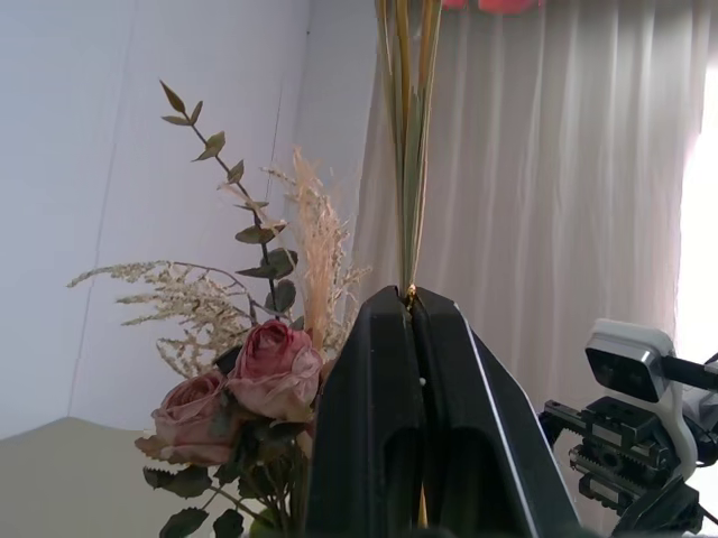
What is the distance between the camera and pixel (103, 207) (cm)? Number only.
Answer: 82
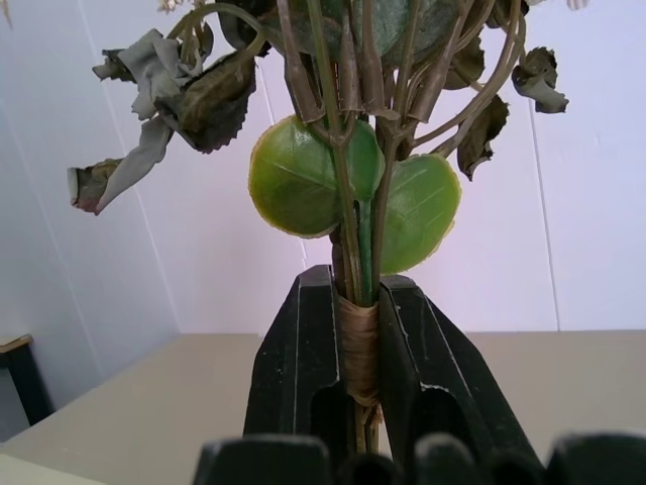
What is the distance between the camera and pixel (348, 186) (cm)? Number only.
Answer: 8
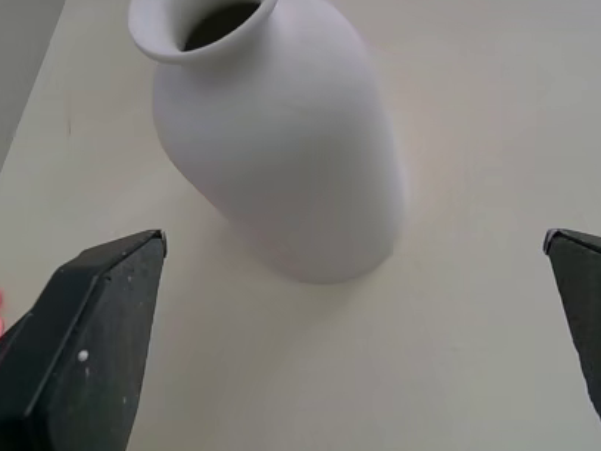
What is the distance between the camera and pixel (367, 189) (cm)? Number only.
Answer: 22
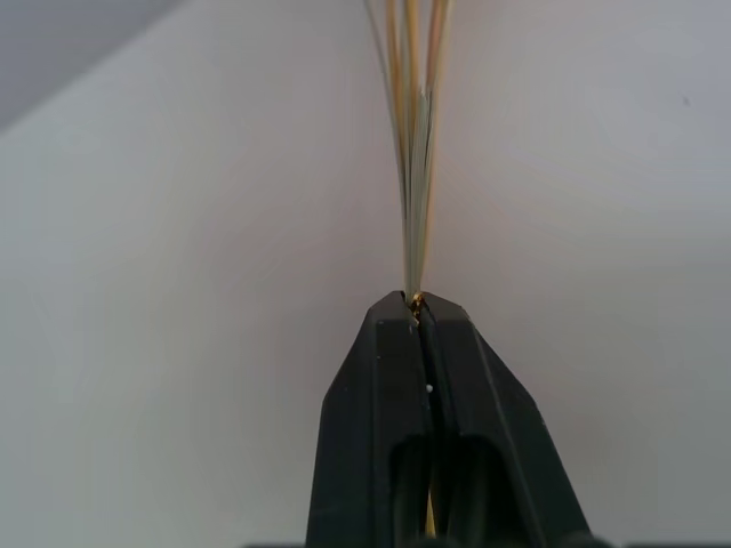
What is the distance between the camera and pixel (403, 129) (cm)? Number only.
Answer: 9
